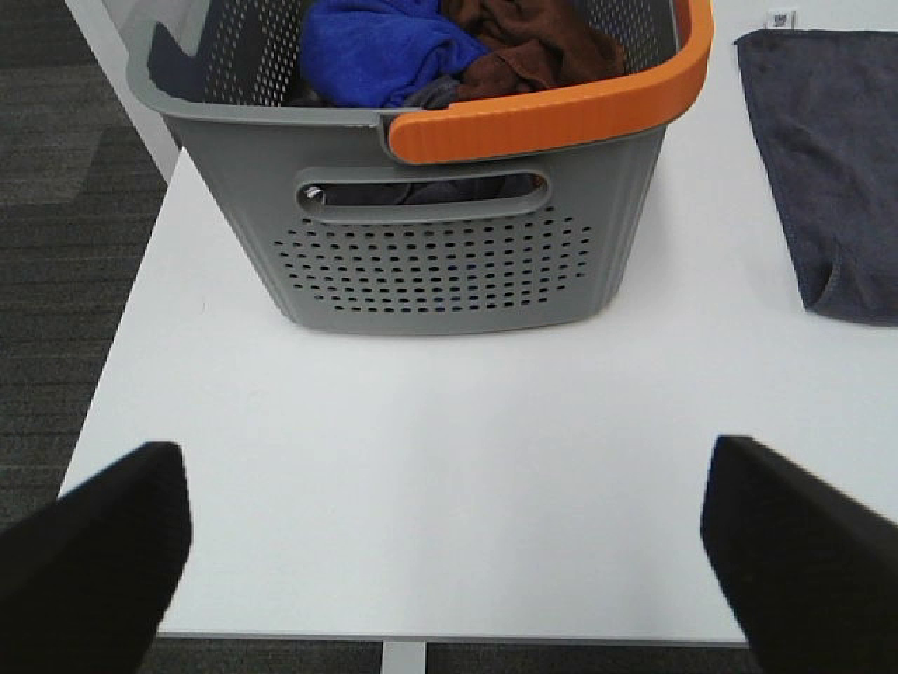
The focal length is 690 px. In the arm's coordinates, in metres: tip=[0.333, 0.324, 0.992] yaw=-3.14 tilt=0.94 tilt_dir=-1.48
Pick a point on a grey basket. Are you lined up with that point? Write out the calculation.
Grey basket: pixel (449, 238)
Going straight down, the gripper lands at: (492, 660)
Offset right in the image ≈ -0.013 m
Offset up in the image ≈ 0.178 m
Image right, in the arm's axes = (cos(yaw), sin(yaw)) = (cos(-3.14), sin(-3.14)) = (-1.000, -0.002)
Image up, in the arm's axes = (-sin(yaw), cos(yaw)) = (0.002, -1.000)
Move = offset right · image right + offset up · image up = -0.013 · (-1.000, -0.002) + 0.178 · (0.002, -1.000) = (0.013, -0.178) m
Goal = tip + move = (0.333, 0.324) + (0.013, -0.178) = (0.346, 0.146) m
Distance to move = √(0.013² + (-0.178)²) = 0.178 m
Lined up (within 0.02 m)? 0.178 ≥ 0.02, so no
